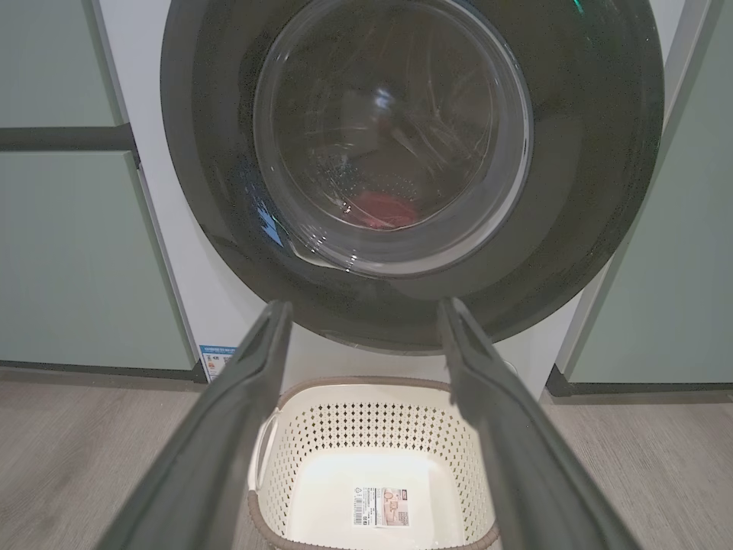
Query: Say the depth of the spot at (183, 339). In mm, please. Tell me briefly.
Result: Somewhere near 634 mm.
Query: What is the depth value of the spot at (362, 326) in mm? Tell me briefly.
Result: Around 493 mm.
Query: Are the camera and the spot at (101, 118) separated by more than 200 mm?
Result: yep
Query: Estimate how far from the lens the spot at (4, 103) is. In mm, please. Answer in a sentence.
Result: The camera is 424 mm from the spot at (4, 103).
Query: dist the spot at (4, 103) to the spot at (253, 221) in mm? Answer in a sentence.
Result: They're about 317 mm apart.
